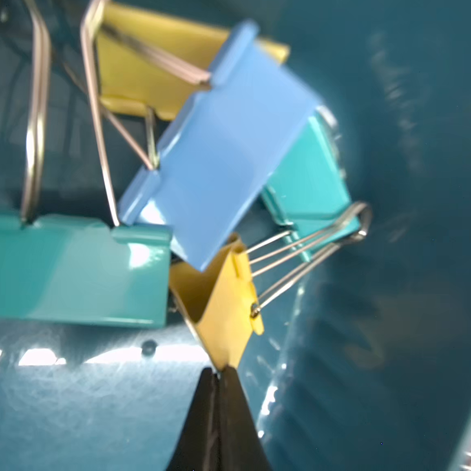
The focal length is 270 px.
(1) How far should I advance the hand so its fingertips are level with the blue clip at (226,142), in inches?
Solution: ~0.5in
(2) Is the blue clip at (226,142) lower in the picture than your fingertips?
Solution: No
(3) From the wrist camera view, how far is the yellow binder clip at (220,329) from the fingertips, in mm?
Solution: ~19mm
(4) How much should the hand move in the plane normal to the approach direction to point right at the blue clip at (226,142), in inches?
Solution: Right 0.1in, up 2.9in
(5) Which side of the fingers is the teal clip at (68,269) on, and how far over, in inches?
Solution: Left 1.6in
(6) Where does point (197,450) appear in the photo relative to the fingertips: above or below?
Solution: Below
